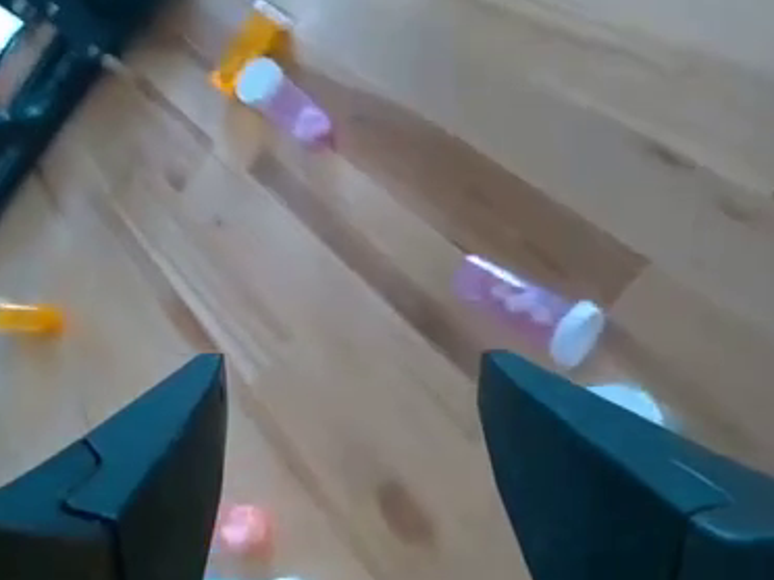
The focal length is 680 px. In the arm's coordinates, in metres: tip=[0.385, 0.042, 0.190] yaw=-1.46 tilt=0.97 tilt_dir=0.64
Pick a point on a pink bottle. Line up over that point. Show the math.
Pink bottle: pixel (562, 323)
Spot straight below the gripper: (644, 490)
Offset right in the picture ≈ -0.016 m
Offset up in the picture ≈ 0.066 m
Picture right, in the arm's axes = (cos(yaw), sin(yaw)) = (cos(-1.46), sin(-1.46)) = (0.111, -0.994)
Picture up, in the arm's axes = (-sin(yaw), cos(yaw)) = (0.994, 0.111)
Move = offset right × picture right + offset up × picture up = -0.016 × (0.111, -0.994) + 0.066 × (0.994, 0.111) = (0.064, 0.023) m
Target = tip + move = (0.385, 0.042) + (0.064, 0.023) = (0.449, 0.065) m
Distance to move = √(0.064² + 0.023²) = 0.068 m
Lined up to begin with (within 0.02 m)? 0.068 ≥ 0.02, so no
